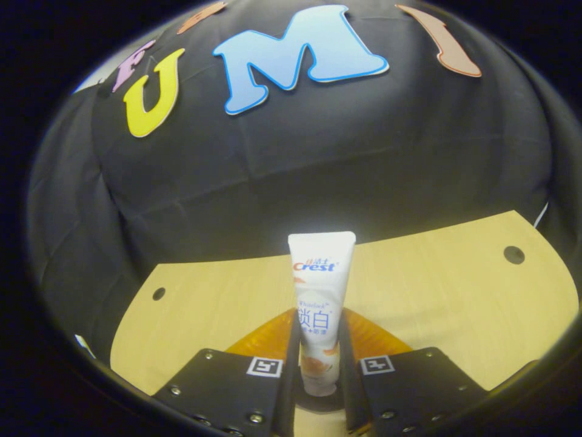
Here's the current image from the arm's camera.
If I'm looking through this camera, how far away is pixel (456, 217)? About 0.341 m
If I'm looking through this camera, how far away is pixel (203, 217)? About 0.524 m
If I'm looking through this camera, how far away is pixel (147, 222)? About 0.621 m
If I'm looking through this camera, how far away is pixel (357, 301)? About 0.249 m
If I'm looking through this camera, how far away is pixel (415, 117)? About 0.273 m
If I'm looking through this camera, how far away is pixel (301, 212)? About 0.428 m
